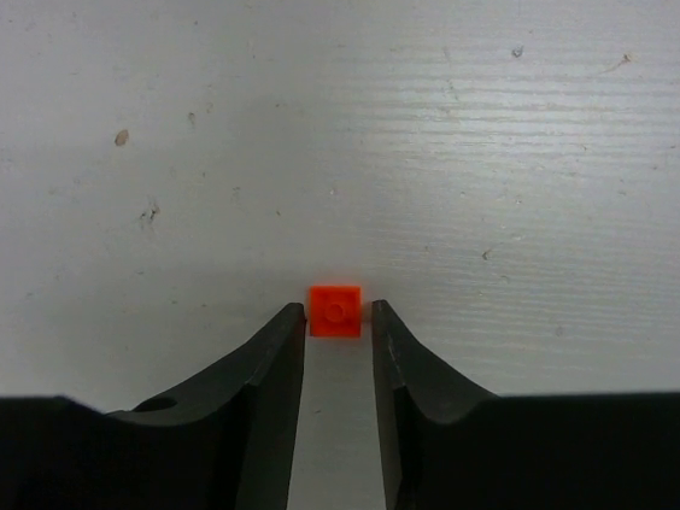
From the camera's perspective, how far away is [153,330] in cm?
16.0

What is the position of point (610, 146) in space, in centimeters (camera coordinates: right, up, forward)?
(8.3, 3.3, 14.3)

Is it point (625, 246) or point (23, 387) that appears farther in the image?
point (23, 387)

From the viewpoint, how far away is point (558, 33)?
0.14m

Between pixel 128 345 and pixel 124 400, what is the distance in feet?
0.06

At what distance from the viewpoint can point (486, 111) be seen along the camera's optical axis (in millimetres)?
145

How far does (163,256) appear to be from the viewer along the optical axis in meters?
0.16

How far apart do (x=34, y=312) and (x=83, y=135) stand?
0.06 m

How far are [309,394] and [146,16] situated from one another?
0.438ft

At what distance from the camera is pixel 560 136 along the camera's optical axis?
0.472 ft

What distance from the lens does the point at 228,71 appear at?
0.15 metres

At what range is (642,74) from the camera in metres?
0.14

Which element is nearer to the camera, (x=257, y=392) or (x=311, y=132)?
(x=257, y=392)

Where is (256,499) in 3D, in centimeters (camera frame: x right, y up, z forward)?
(-1.4, -4.1, 7.9)

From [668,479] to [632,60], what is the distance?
149 mm

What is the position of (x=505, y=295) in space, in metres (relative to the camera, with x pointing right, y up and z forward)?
(0.052, -0.013, 0.148)

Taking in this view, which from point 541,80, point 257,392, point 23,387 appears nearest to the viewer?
point 257,392

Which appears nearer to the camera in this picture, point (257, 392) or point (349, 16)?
point (257, 392)

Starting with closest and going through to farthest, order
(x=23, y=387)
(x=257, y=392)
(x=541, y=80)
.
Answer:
(x=257, y=392) < (x=541, y=80) < (x=23, y=387)

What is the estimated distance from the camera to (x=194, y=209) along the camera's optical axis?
0.511 feet

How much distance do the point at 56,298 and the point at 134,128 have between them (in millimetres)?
63

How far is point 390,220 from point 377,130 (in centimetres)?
2.8

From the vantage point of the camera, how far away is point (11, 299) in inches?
6.45
